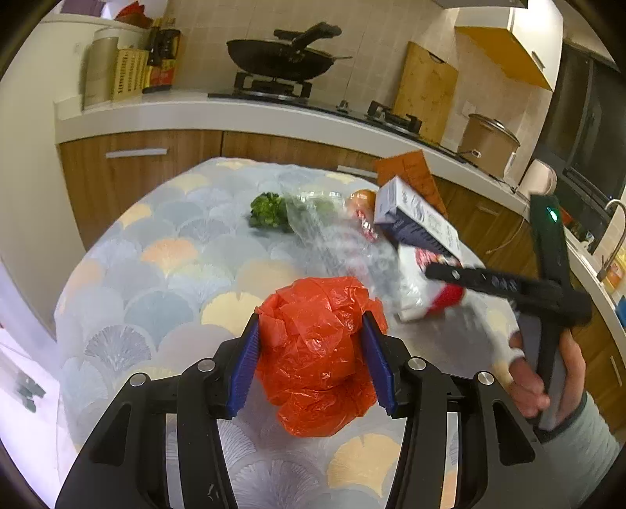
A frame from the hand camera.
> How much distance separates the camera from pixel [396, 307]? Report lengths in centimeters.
around 21.6 cm
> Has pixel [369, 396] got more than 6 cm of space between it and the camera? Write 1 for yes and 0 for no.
1
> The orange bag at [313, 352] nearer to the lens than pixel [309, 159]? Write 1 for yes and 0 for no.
1
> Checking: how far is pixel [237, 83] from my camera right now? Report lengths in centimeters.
around 53.4 cm
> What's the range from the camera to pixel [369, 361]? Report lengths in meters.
around 0.095 m
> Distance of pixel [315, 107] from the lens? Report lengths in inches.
around 17.8 in
